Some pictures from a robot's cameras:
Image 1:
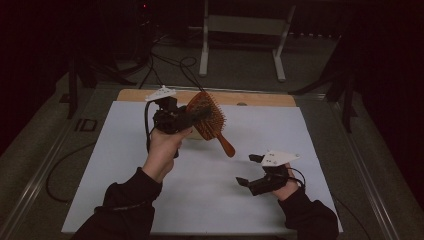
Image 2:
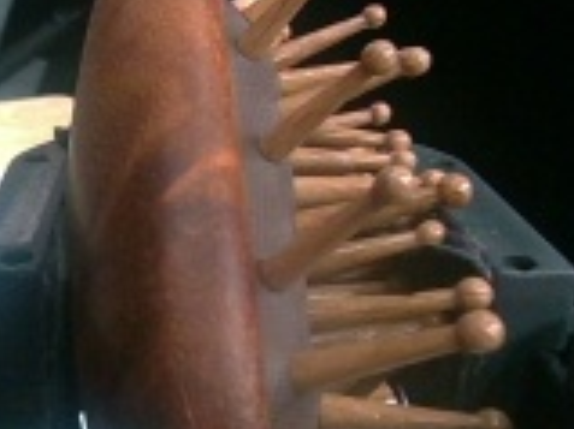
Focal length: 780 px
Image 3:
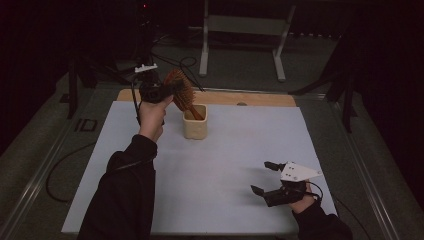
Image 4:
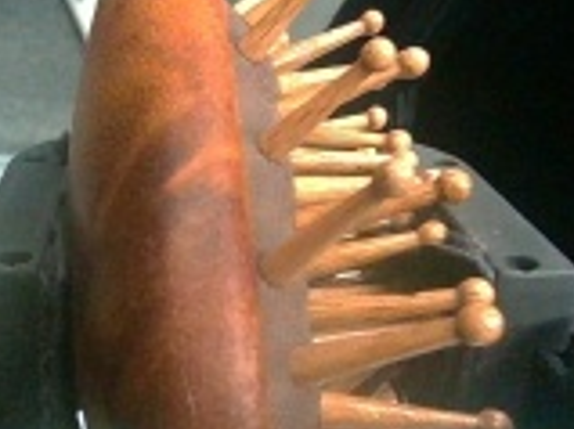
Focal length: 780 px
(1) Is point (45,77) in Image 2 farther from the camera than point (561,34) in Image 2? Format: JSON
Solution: {"value": true}
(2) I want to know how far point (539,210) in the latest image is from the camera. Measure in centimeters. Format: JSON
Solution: {"value_cm": 138.6}
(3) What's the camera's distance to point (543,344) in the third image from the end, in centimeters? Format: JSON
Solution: {"value_cm": 8.7}
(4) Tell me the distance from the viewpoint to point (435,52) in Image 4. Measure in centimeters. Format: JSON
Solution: {"value_cm": 149.4}
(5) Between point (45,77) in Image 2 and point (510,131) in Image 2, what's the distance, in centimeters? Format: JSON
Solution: {"value_cm": 93.3}
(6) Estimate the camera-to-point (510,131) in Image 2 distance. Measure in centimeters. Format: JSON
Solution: {"value_cm": 117.2}
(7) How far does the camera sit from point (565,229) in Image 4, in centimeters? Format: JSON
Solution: {"value_cm": 135.4}
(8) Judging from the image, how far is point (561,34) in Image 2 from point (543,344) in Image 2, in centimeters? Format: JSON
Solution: {"value_cm": 110.7}
